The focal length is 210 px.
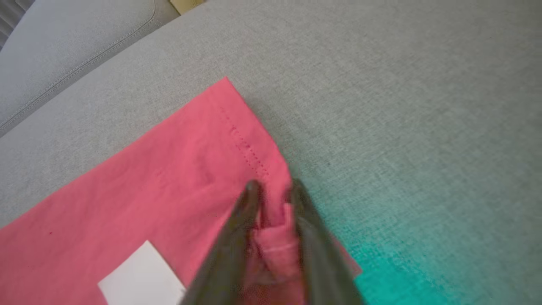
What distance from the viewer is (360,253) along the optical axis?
8.7 cm

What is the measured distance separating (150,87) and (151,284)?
153mm

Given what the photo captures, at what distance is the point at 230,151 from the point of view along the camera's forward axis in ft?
0.369

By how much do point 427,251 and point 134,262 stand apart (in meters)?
0.131

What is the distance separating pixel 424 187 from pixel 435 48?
96mm

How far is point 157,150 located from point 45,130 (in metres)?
0.171

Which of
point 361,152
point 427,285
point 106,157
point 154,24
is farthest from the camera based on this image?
point 154,24

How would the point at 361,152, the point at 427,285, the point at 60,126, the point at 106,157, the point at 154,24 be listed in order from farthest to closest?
1. the point at 154,24
2. the point at 60,126
3. the point at 106,157
4. the point at 361,152
5. the point at 427,285

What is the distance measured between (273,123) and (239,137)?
24mm

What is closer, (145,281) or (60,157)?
(145,281)

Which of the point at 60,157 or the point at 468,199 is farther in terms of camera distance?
the point at 60,157

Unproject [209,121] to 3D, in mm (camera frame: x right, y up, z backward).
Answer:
(-36, 28, -123)

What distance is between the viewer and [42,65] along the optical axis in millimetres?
385

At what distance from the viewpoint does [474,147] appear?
95 mm

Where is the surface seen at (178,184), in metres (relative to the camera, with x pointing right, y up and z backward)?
(-0.050, -0.008, -0.112)

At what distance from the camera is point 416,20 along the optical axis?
0.140 m

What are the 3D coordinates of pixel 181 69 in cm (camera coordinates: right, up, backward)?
(-7.6, 8.5, -17.5)

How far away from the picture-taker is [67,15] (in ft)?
1.528

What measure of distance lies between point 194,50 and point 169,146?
0.114 m

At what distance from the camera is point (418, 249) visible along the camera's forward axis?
8.3 cm

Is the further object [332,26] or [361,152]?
[332,26]

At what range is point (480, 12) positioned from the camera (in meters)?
0.133

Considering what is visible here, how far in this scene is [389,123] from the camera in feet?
0.358
